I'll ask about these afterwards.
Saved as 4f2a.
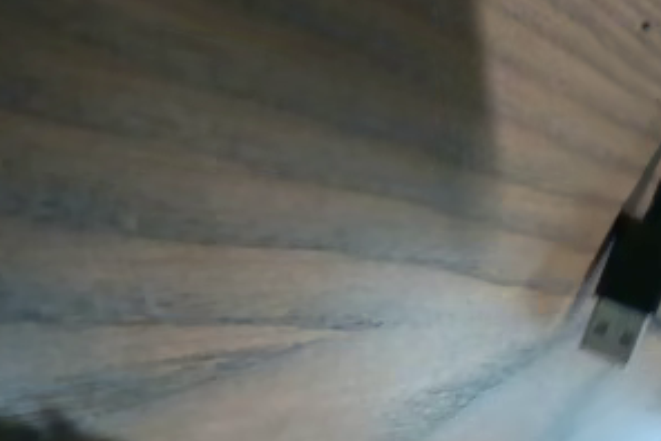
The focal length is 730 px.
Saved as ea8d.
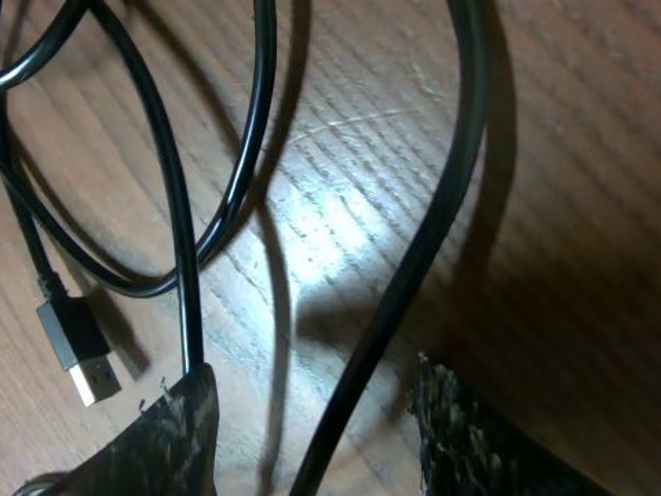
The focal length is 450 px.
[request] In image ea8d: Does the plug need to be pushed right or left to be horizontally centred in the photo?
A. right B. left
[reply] A
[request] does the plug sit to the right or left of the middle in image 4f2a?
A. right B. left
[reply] A
